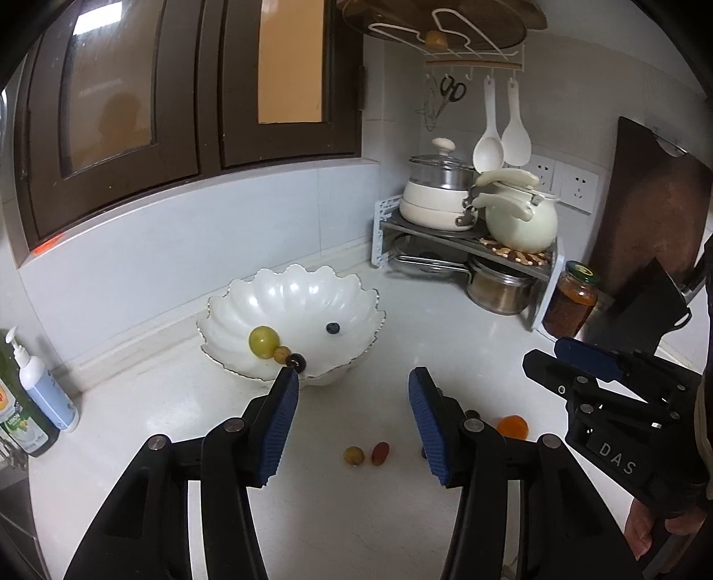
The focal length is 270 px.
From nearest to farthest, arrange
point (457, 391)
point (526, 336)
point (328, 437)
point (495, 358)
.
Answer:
point (328, 437) → point (457, 391) → point (495, 358) → point (526, 336)

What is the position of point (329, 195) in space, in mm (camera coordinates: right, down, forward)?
(-49, -229, 548)

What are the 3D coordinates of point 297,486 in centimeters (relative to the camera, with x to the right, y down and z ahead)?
(-6.1, 20.0, 24.8)

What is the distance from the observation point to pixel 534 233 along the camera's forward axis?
418 mm

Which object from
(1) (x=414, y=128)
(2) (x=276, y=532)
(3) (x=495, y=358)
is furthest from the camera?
(1) (x=414, y=128)

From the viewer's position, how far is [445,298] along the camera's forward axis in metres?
0.567

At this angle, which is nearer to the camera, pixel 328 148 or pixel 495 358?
pixel 495 358

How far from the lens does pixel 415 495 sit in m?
0.239

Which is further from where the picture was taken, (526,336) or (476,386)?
(526,336)

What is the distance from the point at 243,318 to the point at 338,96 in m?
0.534

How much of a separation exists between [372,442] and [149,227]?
442mm

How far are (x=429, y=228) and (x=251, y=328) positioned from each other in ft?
1.301

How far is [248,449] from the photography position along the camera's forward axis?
6.7 centimetres

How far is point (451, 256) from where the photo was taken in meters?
0.652

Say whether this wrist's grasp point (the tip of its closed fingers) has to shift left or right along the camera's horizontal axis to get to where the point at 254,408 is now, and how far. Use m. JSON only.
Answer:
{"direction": "left", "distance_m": 0.034}

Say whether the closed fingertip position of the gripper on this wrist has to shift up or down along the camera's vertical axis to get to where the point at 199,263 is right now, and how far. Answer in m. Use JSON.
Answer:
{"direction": "up", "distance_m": 0.104}

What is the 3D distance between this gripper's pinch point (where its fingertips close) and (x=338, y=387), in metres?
0.256

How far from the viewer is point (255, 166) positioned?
18.39 inches

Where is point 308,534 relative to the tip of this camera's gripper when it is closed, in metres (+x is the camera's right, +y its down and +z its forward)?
(-0.045, 0.197, 0.070)

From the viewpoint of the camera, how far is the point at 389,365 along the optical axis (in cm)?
40.6

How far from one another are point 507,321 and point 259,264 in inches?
20.13

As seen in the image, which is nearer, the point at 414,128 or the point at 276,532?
the point at 276,532

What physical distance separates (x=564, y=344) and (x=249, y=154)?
558mm

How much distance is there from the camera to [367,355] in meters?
0.423

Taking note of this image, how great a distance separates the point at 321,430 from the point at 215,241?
348 millimetres

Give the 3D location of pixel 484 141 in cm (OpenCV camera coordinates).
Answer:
(27.1, -33.5, 44.8)

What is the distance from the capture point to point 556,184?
0.441m
